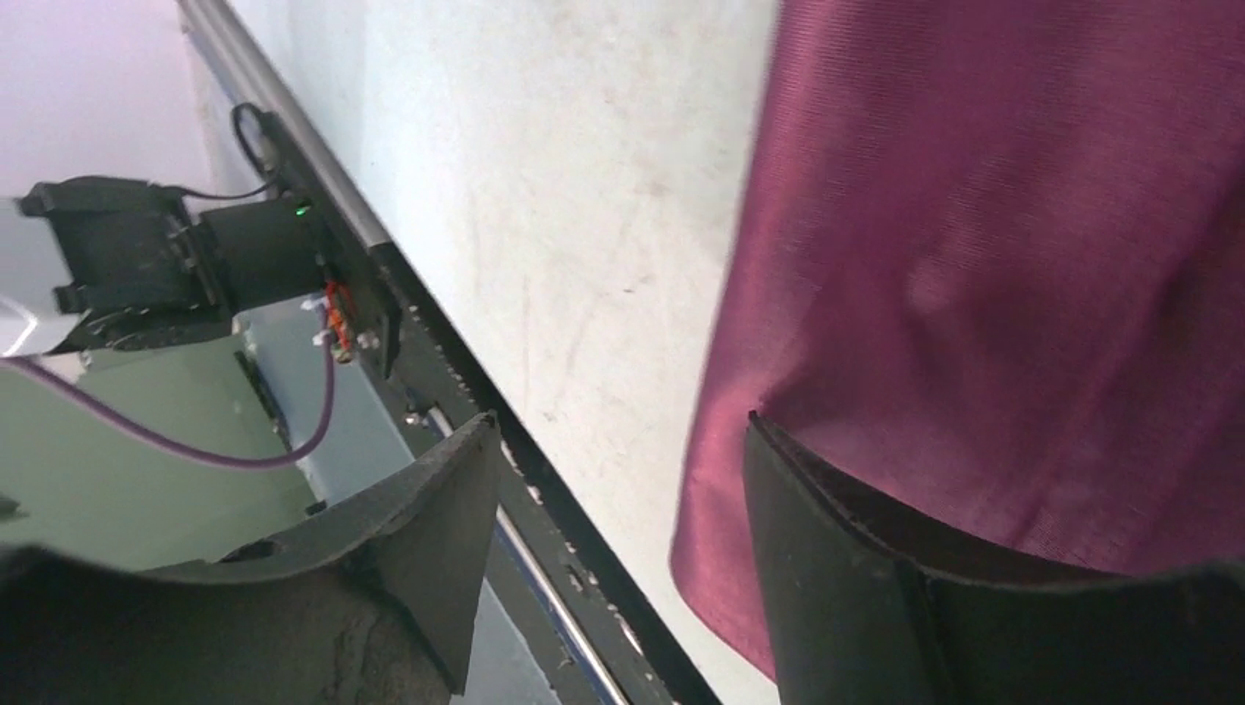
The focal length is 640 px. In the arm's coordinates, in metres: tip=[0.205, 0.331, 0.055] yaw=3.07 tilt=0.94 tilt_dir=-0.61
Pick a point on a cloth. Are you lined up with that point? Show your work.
Cloth: at (978, 331)
Going straight down, the gripper lands at: (711, 382)
Gap right in the picture ≈ 0.058 m
Gap up in the picture ≈ 0.032 m
Picture right, in the arm's axes = (cos(yaw), sin(yaw)) = (cos(3.07), sin(3.07)) = (-0.997, 0.072)
Picture up, in the arm's axes = (-sin(yaw), cos(yaw)) = (-0.072, -0.997)
Move = gap right × picture right + gap up × picture up = 0.058 × (-0.997, 0.072) + 0.032 × (-0.072, -0.997) = (-0.060, -0.028) m
Goal = tip + move = (0.205, 0.331) + (-0.060, -0.028) = (0.145, 0.303) m
Length of the move = √((-0.060)² + (-0.028)²) = 0.066 m
Lined up (within 0.02 m)? 0.066 ≥ 0.02, so no
